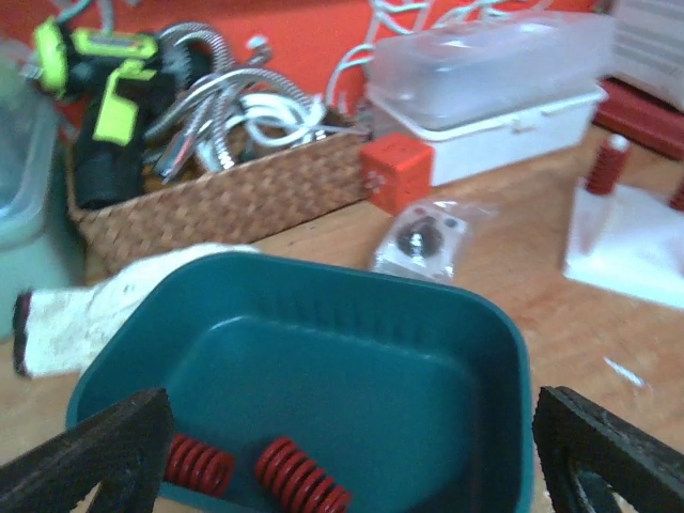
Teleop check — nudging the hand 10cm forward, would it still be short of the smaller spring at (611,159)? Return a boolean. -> true
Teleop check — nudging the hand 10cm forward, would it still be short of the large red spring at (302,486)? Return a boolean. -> false
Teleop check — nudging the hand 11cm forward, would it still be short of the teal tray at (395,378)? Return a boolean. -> true
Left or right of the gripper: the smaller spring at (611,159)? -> To line up with the smaller spring at (611,159), the gripper must shift right.
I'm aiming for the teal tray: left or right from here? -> To center on the teal tray, the arm must translate right.
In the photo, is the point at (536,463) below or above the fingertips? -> In the photo, the point at (536,463) is below the fingertips.
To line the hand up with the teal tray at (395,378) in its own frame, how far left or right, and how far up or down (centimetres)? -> The in-plane displacement from the gripper axis to the teal tray at (395,378) amounts to 3.1cm to the right and 13.3cm down.
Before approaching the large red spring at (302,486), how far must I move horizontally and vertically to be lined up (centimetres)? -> Aligning the claw with the large red spring at (302,486) in the tool frame takes 2.6cm to the left and 13.2cm down.
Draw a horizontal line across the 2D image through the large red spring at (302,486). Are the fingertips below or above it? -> The fingertips appear above the large red spring at (302,486) in the 2D image.
